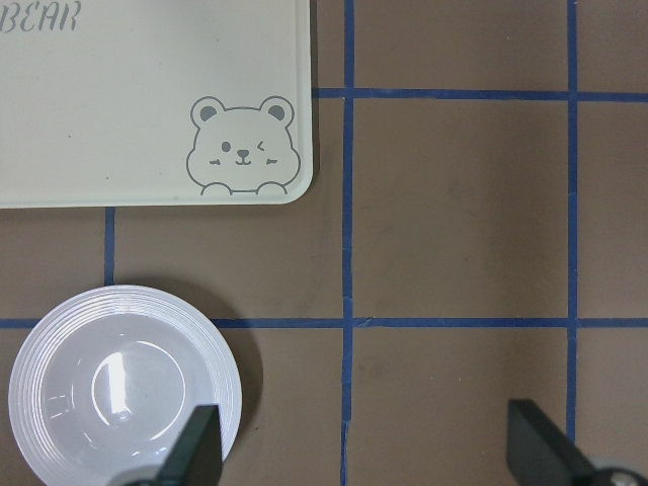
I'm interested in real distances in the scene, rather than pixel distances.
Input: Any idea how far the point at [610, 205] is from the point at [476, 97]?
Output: 18.3 centimeters
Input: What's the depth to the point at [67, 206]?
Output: 47.8 centimeters
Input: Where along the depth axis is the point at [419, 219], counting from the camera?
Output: 49.4 centimeters
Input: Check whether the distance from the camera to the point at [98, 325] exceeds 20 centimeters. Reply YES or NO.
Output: YES
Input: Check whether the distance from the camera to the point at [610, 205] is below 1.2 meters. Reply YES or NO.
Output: YES
